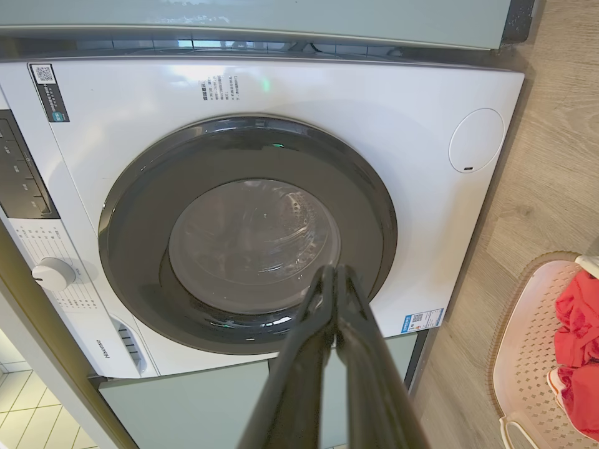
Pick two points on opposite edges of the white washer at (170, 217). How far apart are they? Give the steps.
Physical span ≈ 82.5 cm
Opposite edges: (1, 217), (477, 217)
Apparent span = 477 − 1 = 476 px
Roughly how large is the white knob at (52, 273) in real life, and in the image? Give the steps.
Physical span ≈ 5.5 cm
Opposite edges: (41, 261), (66, 287)
Apparent span = √((66 − 41)² + (287 − 261)²) = 36 px
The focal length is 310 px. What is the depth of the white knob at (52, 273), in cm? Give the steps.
Depth = focal length × physical span ÷ apparent span = 310 × 5.5 ÷ 36 = 47.4 cm
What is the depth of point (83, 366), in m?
0.621
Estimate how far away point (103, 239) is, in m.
0.458
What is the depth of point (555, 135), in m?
0.495
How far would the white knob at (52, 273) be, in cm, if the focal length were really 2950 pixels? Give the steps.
Depth = focal length × physical span ÷ apparent span = 2950 × 5.5 ÷ 36 = 450.7 cm
